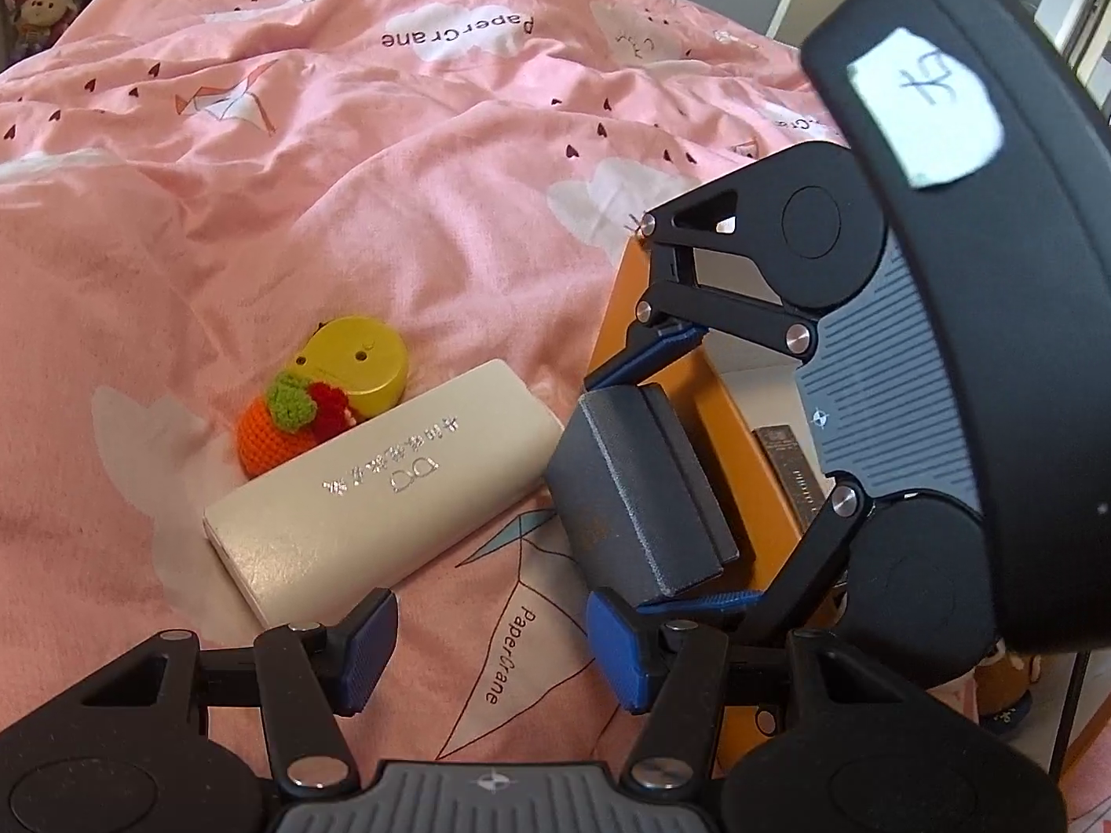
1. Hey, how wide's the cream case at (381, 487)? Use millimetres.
Looks like 62 millimetres.
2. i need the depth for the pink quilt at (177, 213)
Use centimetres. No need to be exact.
The camera is 28 centimetres from the pink quilt at (177, 213).
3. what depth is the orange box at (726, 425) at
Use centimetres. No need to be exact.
20 centimetres from the camera.
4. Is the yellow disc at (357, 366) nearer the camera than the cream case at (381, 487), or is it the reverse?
That would be the cream case.
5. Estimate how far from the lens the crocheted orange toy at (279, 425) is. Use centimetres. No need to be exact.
I'd estimate 23 centimetres.
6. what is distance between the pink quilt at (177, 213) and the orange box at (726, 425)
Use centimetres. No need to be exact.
About 31 centimetres.
